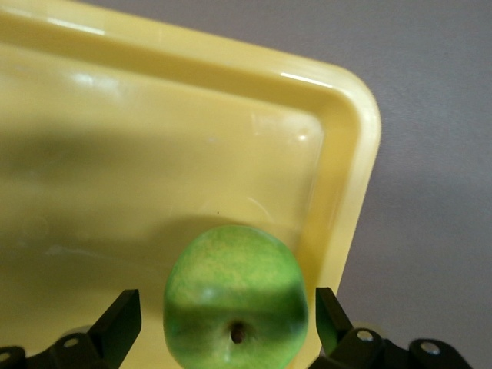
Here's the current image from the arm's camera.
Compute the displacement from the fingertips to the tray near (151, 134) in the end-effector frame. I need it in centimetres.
left by 4.9, up by 8.9 and forward by 3.1
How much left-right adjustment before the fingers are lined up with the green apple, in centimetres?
right by 0.5
